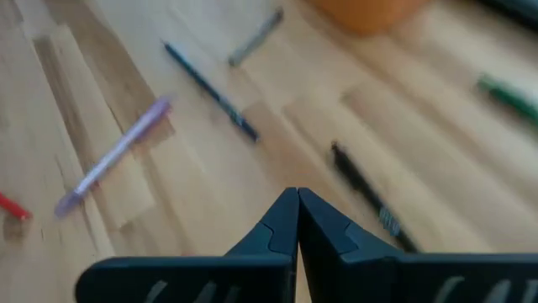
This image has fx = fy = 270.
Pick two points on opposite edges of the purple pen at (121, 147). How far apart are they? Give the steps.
Real size: about 14.0 cm
Endpoints: (56, 215), (170, 97)
Size in pixels = sqrt((170 - 56)^2 + (215 - 97)^2) = 164 px
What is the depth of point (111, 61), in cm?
29.5
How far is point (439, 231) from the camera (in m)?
0.19
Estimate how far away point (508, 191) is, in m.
0.20
